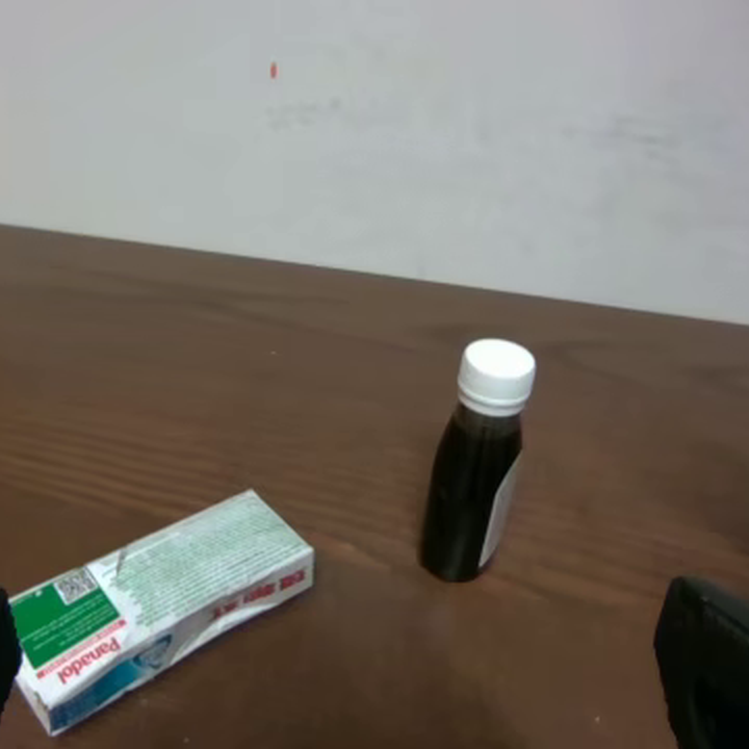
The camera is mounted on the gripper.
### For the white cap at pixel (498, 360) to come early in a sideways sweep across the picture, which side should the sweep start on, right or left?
Right

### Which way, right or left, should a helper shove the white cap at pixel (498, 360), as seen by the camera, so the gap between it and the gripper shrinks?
Left

